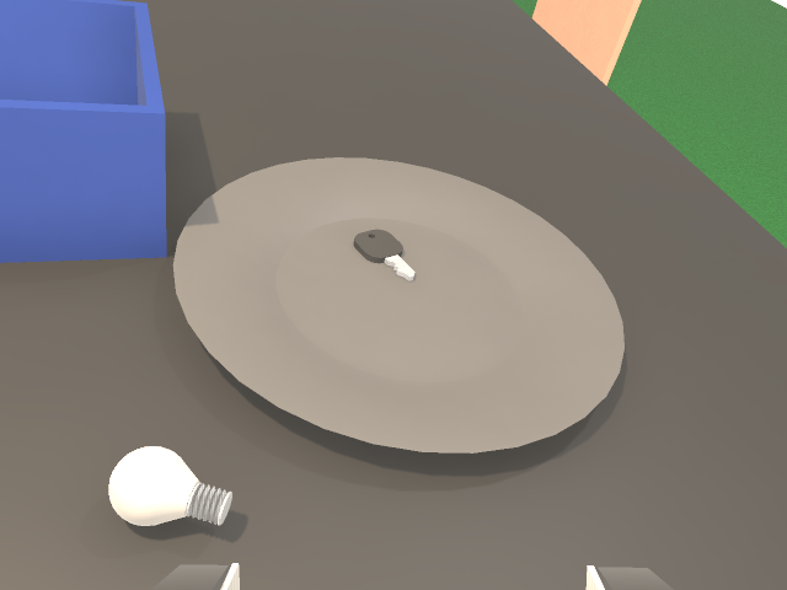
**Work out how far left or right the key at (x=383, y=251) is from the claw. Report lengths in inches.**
Probably 0.6 in left.

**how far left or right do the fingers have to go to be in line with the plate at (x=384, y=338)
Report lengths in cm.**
Probably 1.3 cm left.

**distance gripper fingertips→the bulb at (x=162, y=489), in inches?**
roughly 6.1 in

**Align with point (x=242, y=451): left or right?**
Left, no doubt.

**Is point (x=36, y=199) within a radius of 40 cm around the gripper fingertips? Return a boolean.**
True

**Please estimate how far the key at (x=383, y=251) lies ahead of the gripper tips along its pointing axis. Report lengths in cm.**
Something like 28.9 cm.

